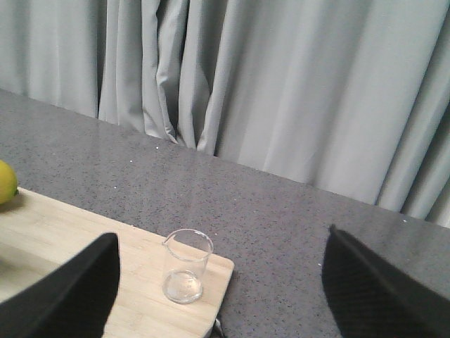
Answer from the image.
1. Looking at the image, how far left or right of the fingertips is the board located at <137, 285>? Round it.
left by 0.09 m
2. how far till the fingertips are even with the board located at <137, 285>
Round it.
roughly 0.20 m
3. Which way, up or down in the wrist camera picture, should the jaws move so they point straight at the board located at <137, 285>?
down
